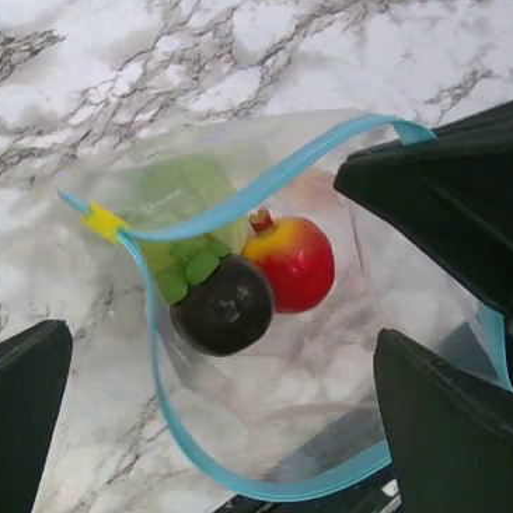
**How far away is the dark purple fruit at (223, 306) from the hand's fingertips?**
Something like 0.153 m.

